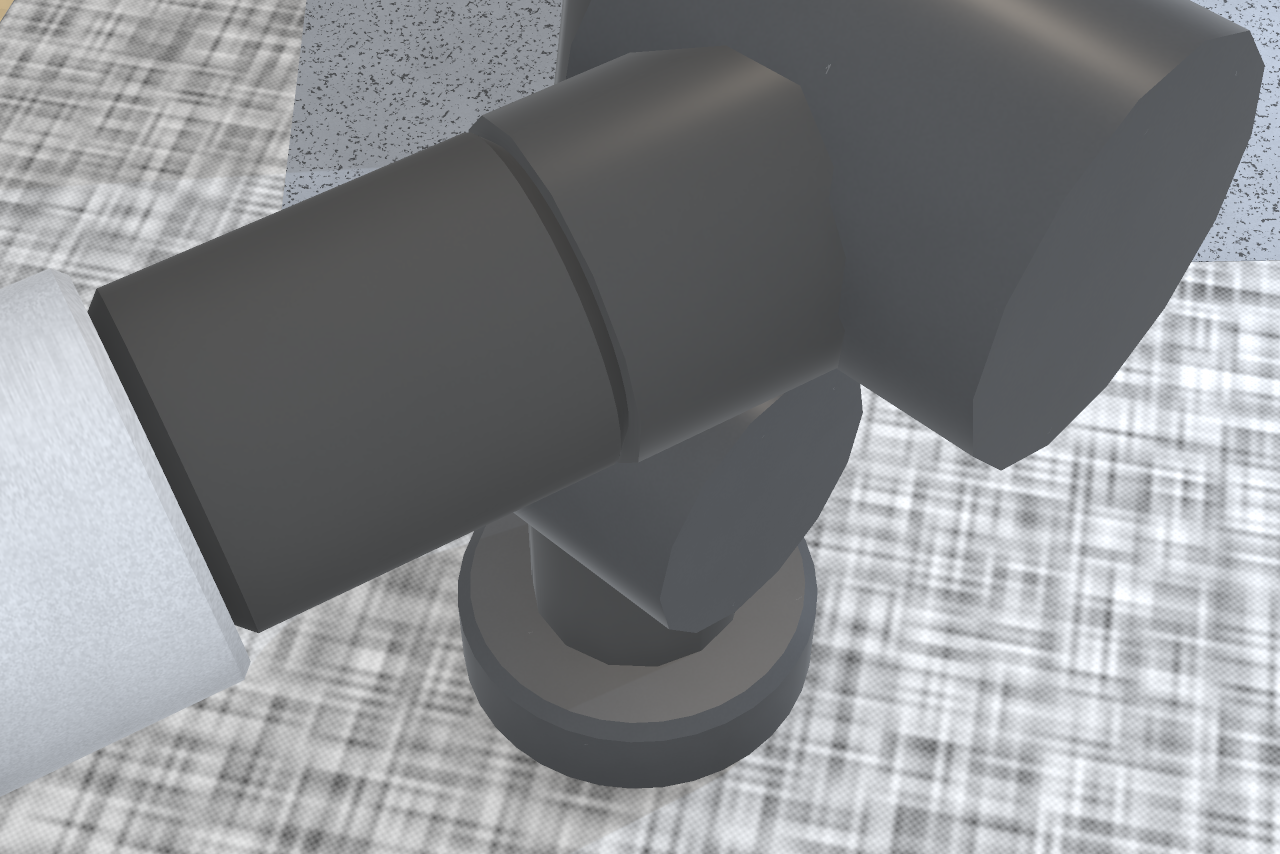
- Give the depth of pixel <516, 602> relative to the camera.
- Roughly 60.7 cm.
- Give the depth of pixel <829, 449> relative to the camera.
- Roughly 54.9 cm.
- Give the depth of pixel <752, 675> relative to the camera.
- Roughly 59.1 cm.
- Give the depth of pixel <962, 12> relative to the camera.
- Roughly 31.6 cm.
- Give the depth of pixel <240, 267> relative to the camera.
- Roughly 31.0 cm.
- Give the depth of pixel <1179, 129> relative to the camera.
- Roughly 32.5 cm.
